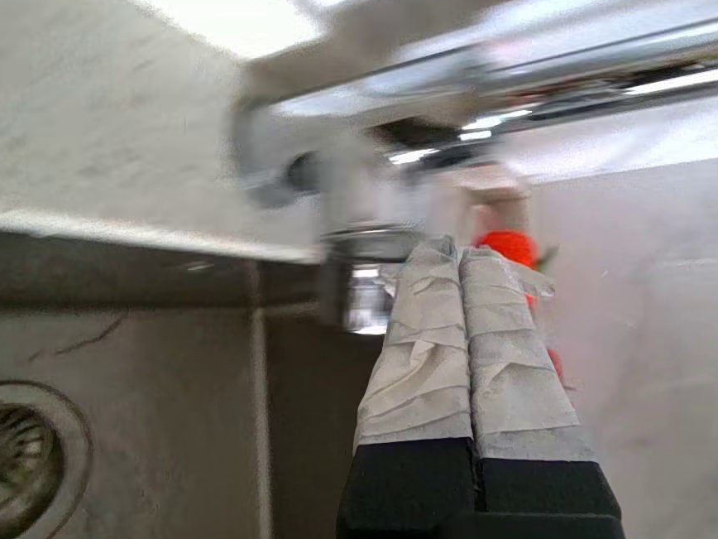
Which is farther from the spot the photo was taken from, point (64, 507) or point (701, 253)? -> point (701, 253)
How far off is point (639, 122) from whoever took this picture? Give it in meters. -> 0.414
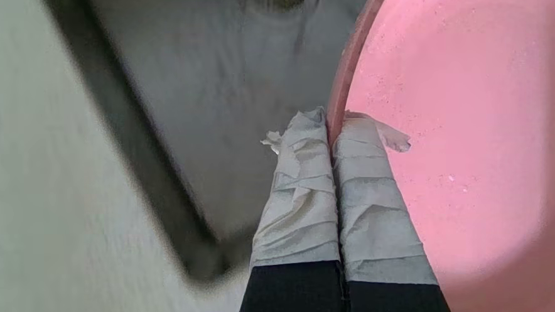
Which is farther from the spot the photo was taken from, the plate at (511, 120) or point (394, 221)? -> plate at (511, 120)
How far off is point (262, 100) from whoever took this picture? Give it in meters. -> 0.493
